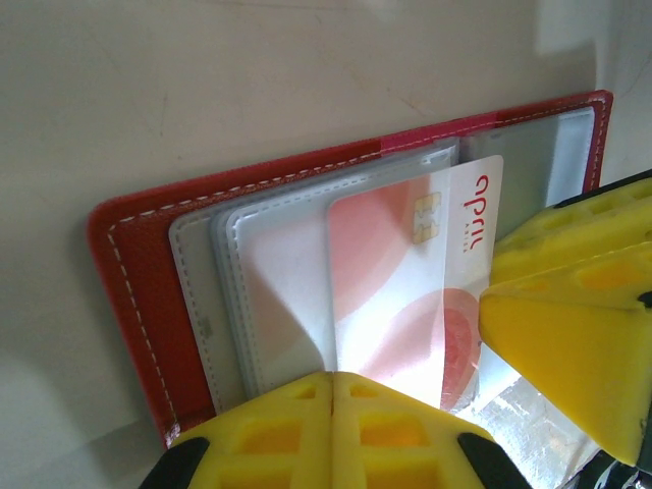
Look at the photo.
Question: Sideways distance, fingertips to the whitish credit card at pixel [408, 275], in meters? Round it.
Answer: Right 0.02 m.

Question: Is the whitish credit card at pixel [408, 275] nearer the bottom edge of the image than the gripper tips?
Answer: No.

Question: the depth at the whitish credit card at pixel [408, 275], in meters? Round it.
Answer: 0.10 m.

